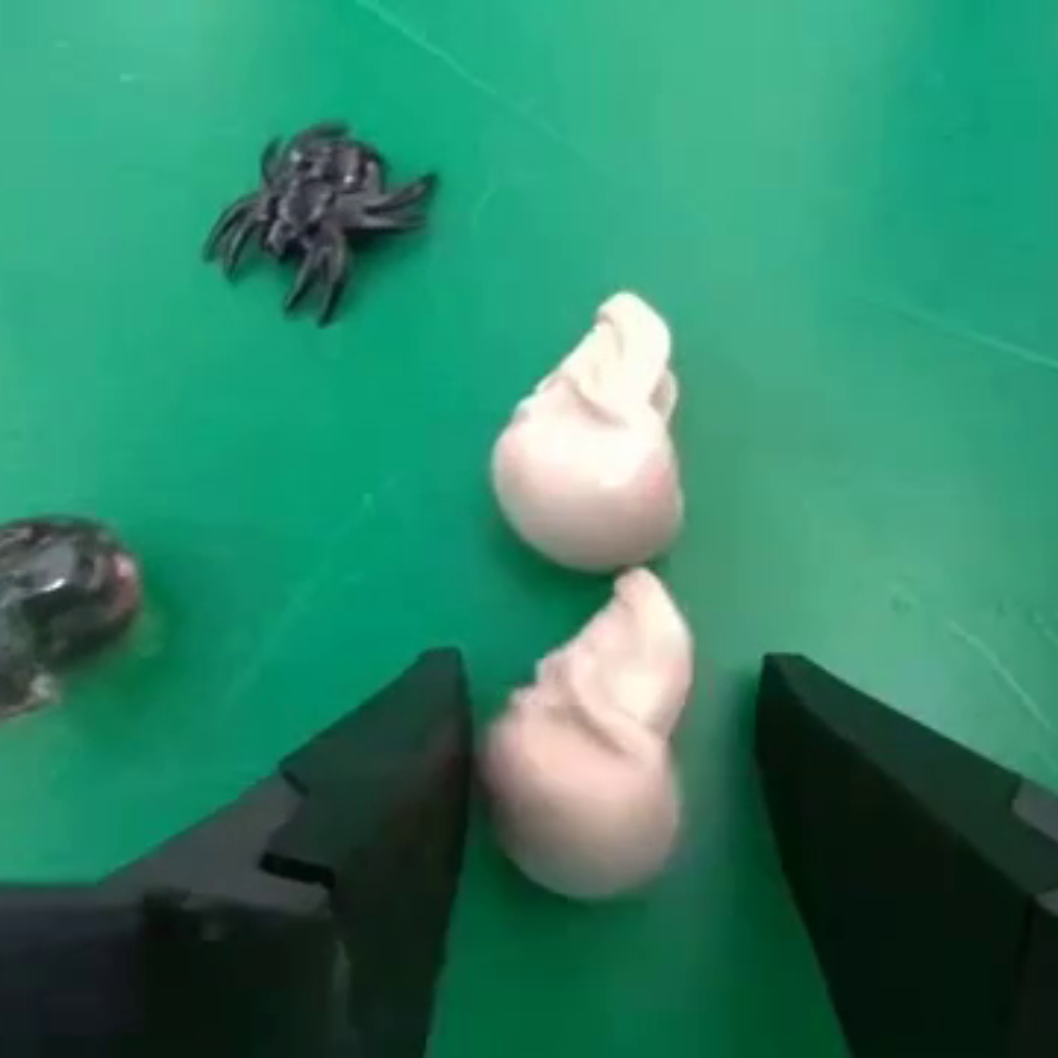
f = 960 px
If the items were listed from top to bottom as they appear in the image, would the cream skull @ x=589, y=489 come before the spider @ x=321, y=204? -> no
Treating the picture as a map oriented with north at the top, which is further south: the cream skull or the spider? -> the cream skull
To close the gap between the cream skull and the spider by moving only the cream skull, which way should the arm slide it in the image, right or left? -> left
Someone meant to say 'the left one' of the cream skull and the spider, as the camera sees them, but said 'the right one' by mistake. Which did they intend, the spider or the cream skull? -> the spider
